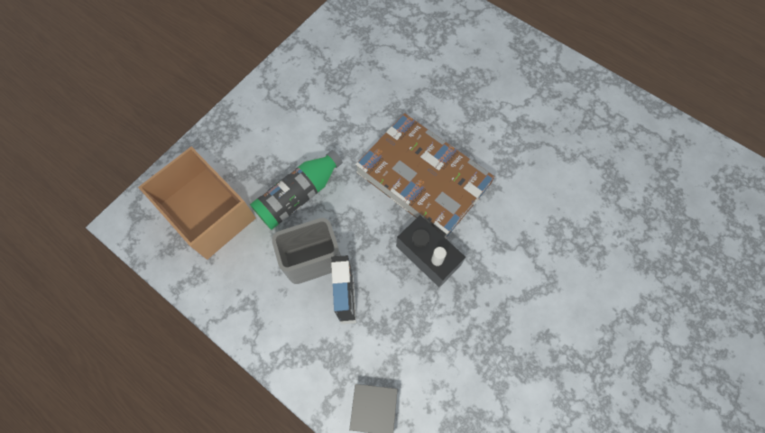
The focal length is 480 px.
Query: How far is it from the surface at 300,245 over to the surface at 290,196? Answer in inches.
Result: approximately 3.3 in
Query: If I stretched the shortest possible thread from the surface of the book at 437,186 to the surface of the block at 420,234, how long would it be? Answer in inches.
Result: approximately 0.4 in
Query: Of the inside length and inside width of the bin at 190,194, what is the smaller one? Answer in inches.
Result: approximately 3.8 in
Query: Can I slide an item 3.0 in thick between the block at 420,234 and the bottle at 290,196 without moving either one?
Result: yes
